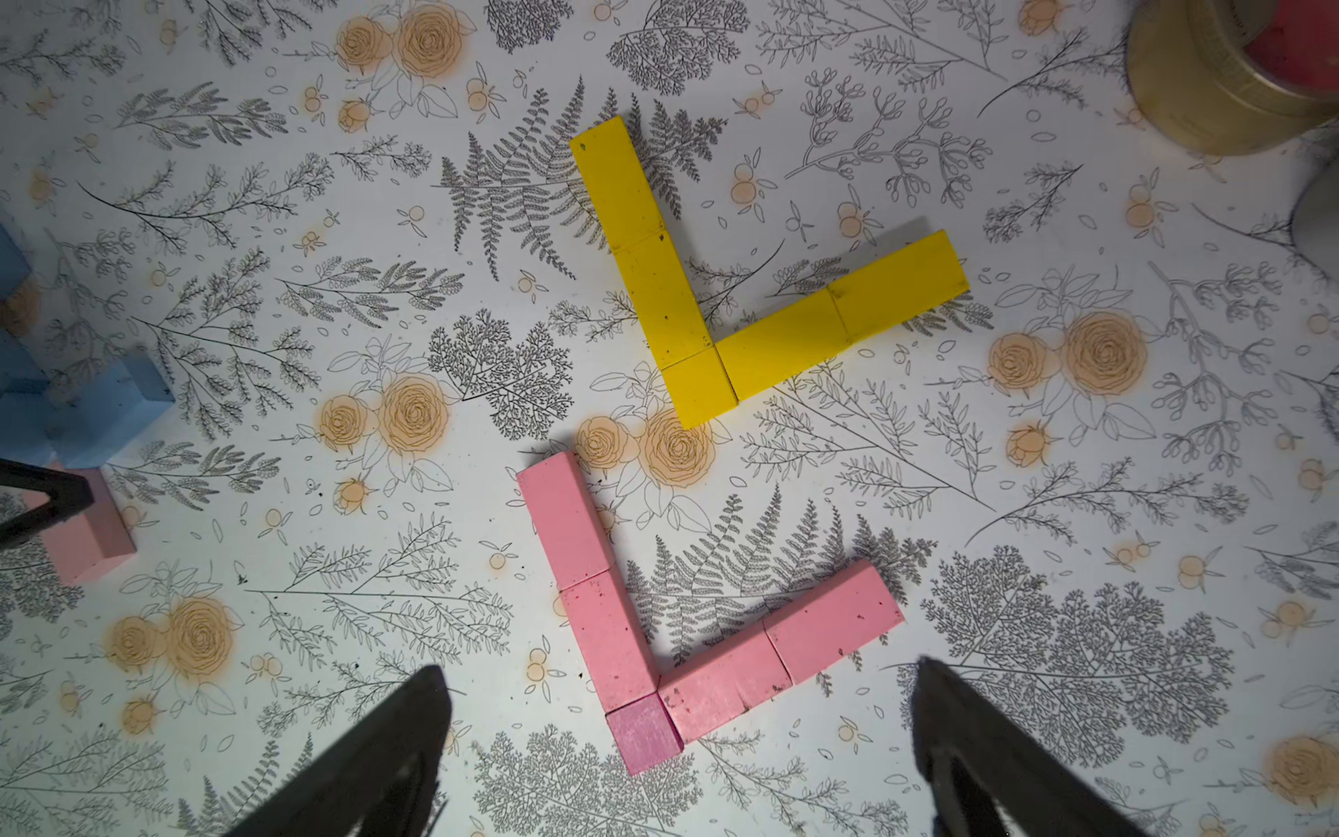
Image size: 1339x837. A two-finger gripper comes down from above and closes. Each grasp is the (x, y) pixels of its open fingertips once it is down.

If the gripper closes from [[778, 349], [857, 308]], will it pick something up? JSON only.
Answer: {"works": false, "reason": "too_narrow"}

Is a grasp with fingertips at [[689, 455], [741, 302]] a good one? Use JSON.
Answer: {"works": true}

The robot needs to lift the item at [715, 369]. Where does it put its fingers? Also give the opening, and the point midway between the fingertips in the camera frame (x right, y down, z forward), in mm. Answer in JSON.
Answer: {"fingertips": [[732, 289], [785, 430]], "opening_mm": 74, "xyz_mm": [43, -30, 245]}

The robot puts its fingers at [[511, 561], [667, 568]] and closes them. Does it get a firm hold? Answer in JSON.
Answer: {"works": true}

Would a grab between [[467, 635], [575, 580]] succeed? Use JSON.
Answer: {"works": false, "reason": "finger_hits_object"}

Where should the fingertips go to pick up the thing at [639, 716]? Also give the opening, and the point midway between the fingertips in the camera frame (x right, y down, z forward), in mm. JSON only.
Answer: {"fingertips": [[514, 518], [637, 540]], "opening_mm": 68, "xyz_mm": [-54, 53, 251]}

